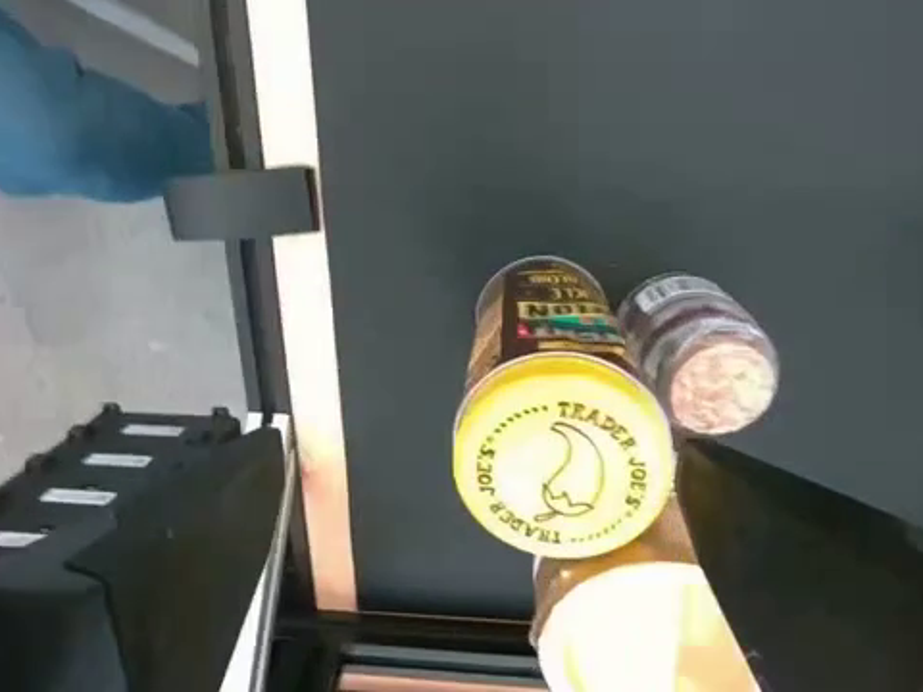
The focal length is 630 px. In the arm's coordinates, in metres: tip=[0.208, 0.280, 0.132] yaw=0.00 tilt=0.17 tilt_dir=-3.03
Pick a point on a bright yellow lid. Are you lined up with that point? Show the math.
Bright yellow lid: pixel (564, 435)
Spot straight below the gripper: (502, 365)
Error right in the image: about 0.015 m
Error up in the image: about -0.012 m
Image right, in the arm's axes = (cos(yaw), sin(yaw)) = (cos(0.00), sin(0.00)) = (1.000, 0.000)
Image up, in the arm's axes = (-sin(yaw), cos(yaw)) = (0.000, 1.000)
Move = error right * image right + error up * image up = 0.015 * (1.000, 0.000) + (-0.012) * (0.000, 1.000) = (0.015, -0.012) m
New position = tip + move = (0.208, 0.280) + (0.015, -0.012) = (0.223, 0.268) m
Distance to move = sqrt(0.015^2 + (-0.012)^2) = 0.019 m
Lined up (within 0.02 m)? 0.019 < 0.02, so yes
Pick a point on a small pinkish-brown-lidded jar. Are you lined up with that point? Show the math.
Small pinkish-brown-lidded jar: pixel (700, 348)
Spot straight below the gripper: (502, 365)
Error right in the image: about 0.056 m
Error up in the image: about -0.010 m, after correcting for the viewing angle (in raw pixels, the point is above the landing spot)
Image right, in the arm's axes = (cos(yaw), sin(yaw)) = (cos(0.00), sin(0.00)) = (1.000, 0.000)
Image up, in the arm's axes = (-sin(yaw), cos(yaw)) = (0.000, 1.000)
Move = error right * image right + error up * image up = 0.056 * (1.000, 0.000) + (-0.010) * (0.000, 1.000) = (0.056, -0.010) m
New position = tip + move = (0.208, 0.280) + (0.056, -0.010) = (0.264, 0.270) m
Distance to move = sqrt(0.056^2 + (-0.010)^2) = 0.057 m
Lined up (within 0.02 m)? 0.057 >= 0.02, so no
